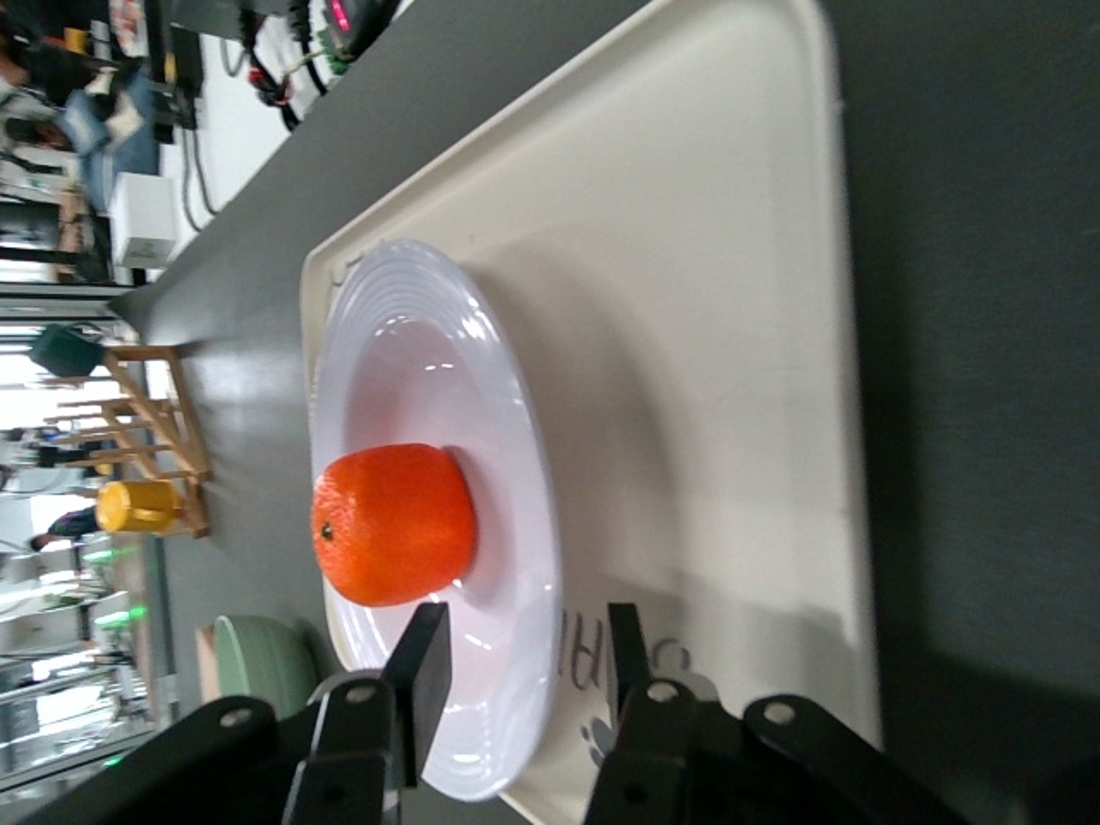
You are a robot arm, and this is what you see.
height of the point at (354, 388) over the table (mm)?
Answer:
~34 millimeters
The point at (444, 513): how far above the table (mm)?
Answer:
~26 millimeters
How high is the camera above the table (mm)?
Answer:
~147 millimeters
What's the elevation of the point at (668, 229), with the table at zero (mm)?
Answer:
~0 millimeters
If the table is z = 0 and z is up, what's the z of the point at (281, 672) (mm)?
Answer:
~23 millimeters
